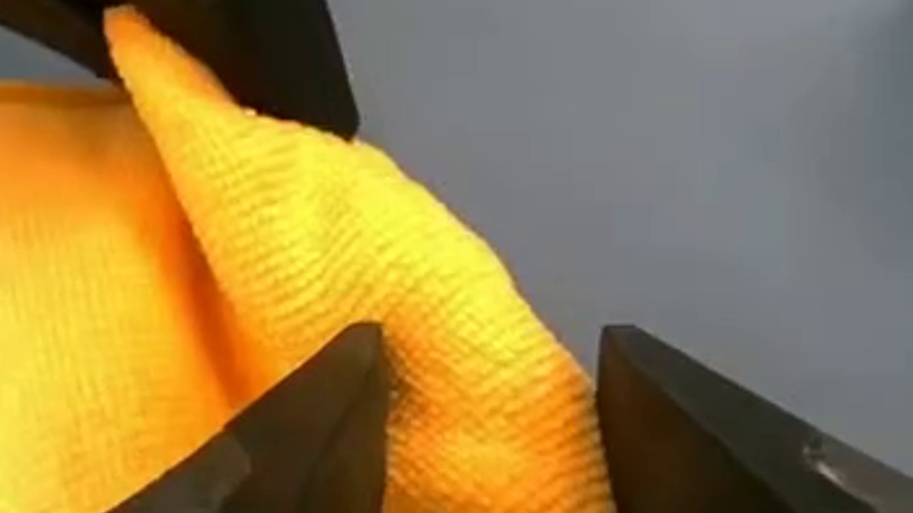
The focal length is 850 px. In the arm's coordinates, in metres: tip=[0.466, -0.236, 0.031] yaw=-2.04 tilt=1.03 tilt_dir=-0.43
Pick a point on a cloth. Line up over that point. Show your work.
Cloth: pixel (469, 332)
Spot straight below the gripper: (490, 370)
Offset right in the picture ≈ -0.002 m
Offset up in the picture ≈ 0.002 m
Picture right, in the arm's axes = (cos(yaw), sin(yaw)) = (cos(-2.04), sin(-2.04)) = (-0.452, -0.892)
Picture up, in the arm's axes = (-sin(yaw), cos(yaw)) = (0.892, -0.452)
Move = offset right × picture right + offset up × picture up = -0.002 × (-0.452, -0.892) + 0.002 × (0.892, -0.452) = (0.003, 0.001) m
New position = tip + move = (0.466, -0.236) + (0.003, 0.001) = (0.469, -0.235) m
Length of the move = √(0.003² + 0.001²) = 0.003 m
Lined up before the move (within 0.02 m)? 0.003 < 0.02, so yes
